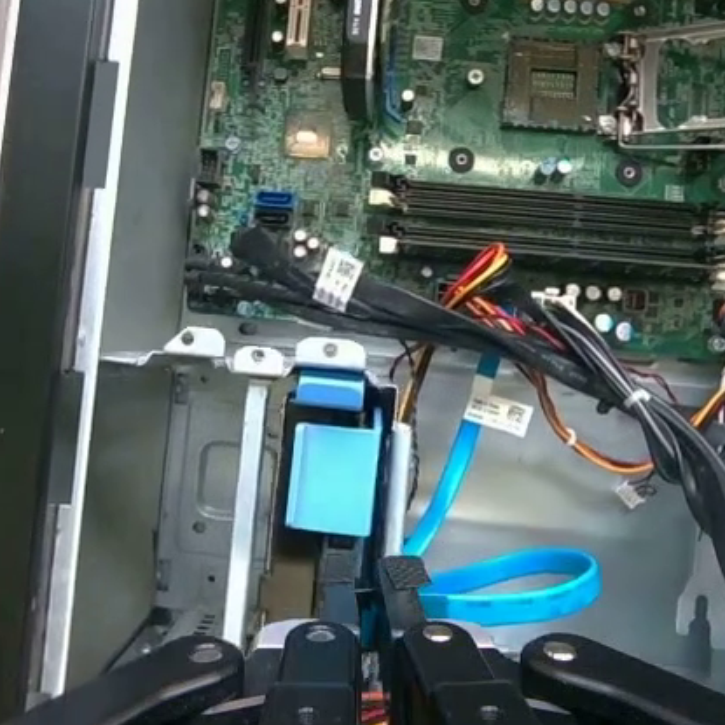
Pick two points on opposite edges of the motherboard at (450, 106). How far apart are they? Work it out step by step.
Physical span ≈ 21.4 cm
Endpoints: (207, 86), (693, 126)
Span in pixels = √((693 - 207)² + (126 - 86)²) = 488 px
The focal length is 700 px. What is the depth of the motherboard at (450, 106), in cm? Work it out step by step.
Distance = focal length × physical span / span in pixels = 700 × 21.4 / 488 = 30.7 cm
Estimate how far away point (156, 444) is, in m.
0.31
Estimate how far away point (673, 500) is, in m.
0.32
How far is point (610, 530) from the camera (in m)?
0.32
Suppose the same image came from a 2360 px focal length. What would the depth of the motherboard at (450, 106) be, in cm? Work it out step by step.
Distance = focal length × physical span / span in pixels = 2360 × 21.4 / 488 = 103.5 cm
